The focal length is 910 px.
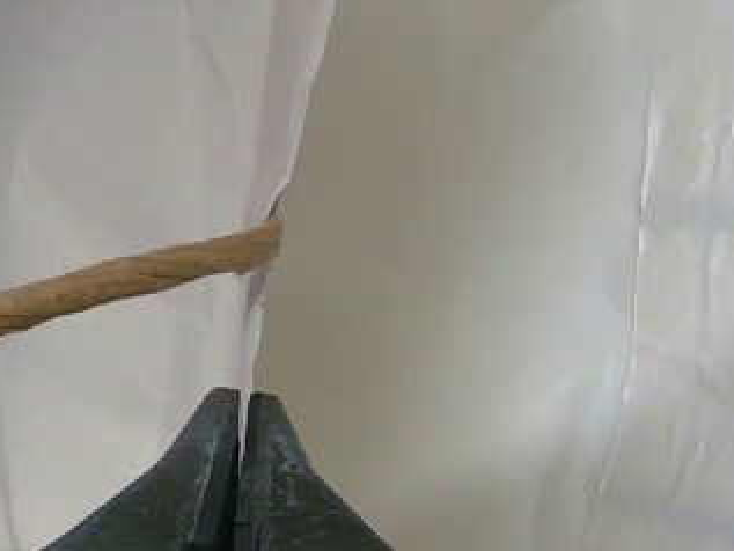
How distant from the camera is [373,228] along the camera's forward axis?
0.215 meters

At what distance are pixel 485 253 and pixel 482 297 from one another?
10mm

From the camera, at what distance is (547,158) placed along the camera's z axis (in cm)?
21.6

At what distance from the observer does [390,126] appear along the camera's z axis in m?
0.215

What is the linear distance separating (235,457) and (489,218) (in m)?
0.121

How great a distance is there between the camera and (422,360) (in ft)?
0.708

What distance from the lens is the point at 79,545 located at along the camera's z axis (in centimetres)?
8.1

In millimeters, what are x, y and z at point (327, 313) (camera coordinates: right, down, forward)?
(-10, 9, 214)

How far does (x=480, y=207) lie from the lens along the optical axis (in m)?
0.217

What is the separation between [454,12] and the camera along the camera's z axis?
213 mm

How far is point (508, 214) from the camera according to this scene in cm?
21.7

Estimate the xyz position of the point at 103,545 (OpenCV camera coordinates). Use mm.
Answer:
(-24, 25, 81)

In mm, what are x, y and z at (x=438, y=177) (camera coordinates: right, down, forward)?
(16, -23, 216)

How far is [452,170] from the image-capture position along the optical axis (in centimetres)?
21.7
